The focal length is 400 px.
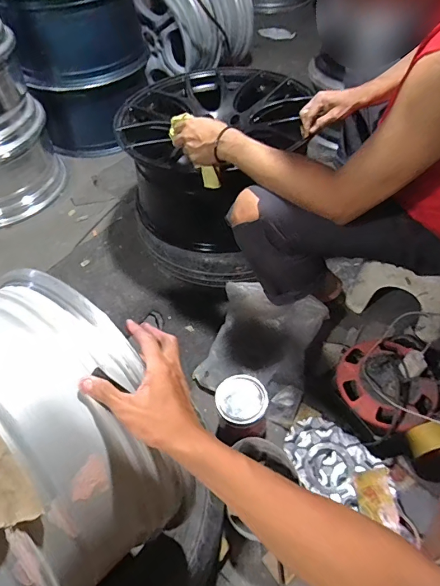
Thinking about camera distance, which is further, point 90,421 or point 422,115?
point 422,115

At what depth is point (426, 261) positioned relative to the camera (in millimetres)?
777

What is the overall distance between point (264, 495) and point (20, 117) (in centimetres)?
134.8

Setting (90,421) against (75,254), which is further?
(75,254)

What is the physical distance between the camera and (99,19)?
126.1cm

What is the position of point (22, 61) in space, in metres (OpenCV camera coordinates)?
(-0.651, -0.765, 1.327)

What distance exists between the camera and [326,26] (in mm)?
1189

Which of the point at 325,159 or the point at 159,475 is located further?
the point at 325,159

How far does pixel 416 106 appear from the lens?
0.51 m

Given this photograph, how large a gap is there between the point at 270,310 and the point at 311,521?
607 millimetres

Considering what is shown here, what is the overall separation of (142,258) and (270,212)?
60.6 cm

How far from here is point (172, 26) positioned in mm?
1525

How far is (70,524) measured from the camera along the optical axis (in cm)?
41.3

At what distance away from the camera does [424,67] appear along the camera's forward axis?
0.47 metres

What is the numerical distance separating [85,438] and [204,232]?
670 mm

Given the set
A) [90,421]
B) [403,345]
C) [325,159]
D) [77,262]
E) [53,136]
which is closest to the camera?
[90,421]

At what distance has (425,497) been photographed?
0.75 metres

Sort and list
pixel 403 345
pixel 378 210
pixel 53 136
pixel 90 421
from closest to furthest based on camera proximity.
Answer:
pixel 90 421
pixel 378 210
pixel 403 345
pixel 53 136

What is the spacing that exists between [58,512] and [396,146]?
0.60 m

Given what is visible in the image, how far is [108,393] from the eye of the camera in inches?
17.06

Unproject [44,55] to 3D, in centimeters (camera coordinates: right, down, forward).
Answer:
(-57.8, -78.3, 132.6)

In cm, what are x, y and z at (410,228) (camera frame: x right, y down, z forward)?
(35.1, -11.8, 74.3)

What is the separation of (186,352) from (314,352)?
1.040 ft
